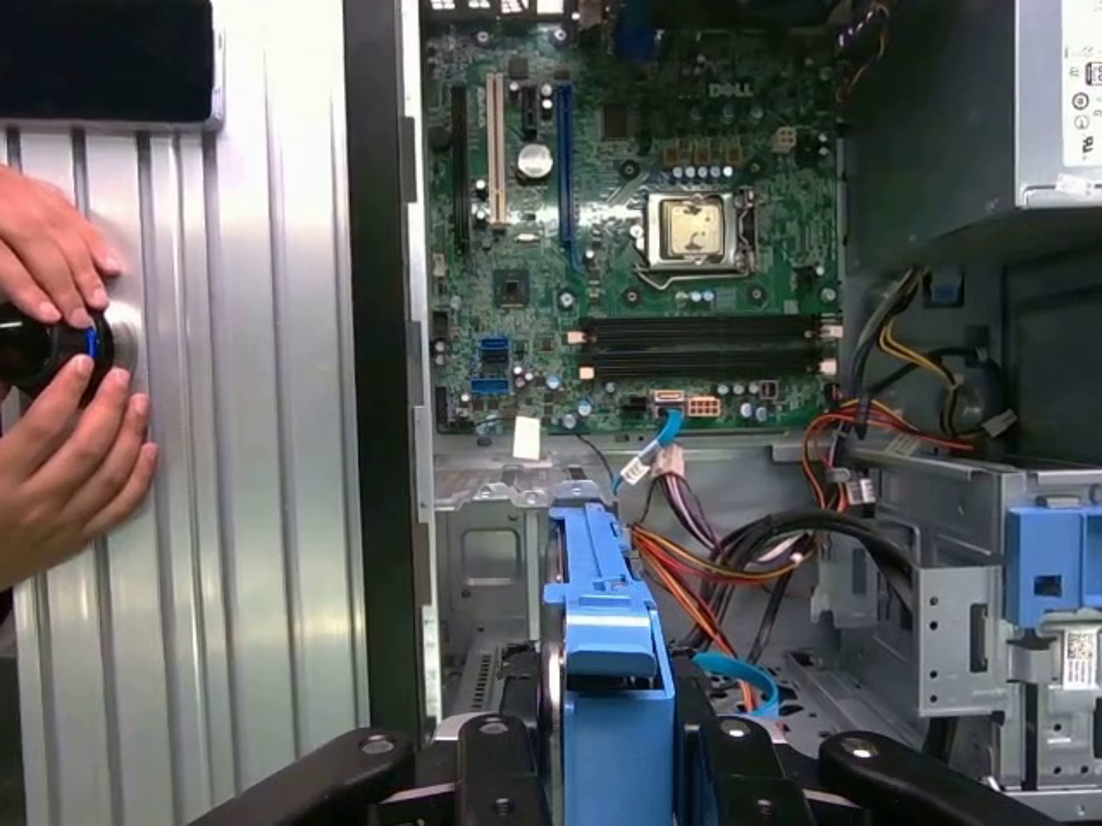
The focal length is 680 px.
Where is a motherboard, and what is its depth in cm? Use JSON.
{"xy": [632, 214], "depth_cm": 40.5}
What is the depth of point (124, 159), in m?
0.41
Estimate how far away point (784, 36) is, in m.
0.40
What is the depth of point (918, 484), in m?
0.33
